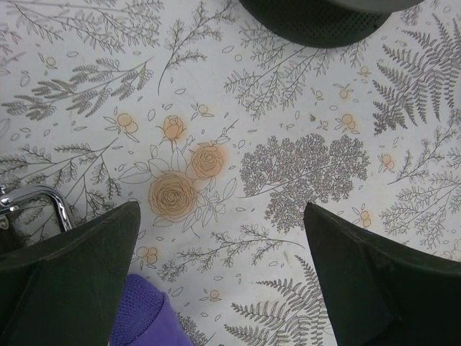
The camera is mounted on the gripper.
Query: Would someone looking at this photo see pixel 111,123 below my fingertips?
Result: No.
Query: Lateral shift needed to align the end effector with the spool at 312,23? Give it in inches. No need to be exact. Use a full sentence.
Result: The off-center distance of the spool at 312,23 from the gripper centerline is 3 inches right.
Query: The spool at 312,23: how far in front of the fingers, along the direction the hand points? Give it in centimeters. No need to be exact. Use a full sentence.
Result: Along the gripper's pointing direction, the spool at 312,23 lies ahead of the fingertips by 19 centimeters.
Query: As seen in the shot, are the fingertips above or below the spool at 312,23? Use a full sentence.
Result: The fingertips appear below the spool at 312,23 in the shot.
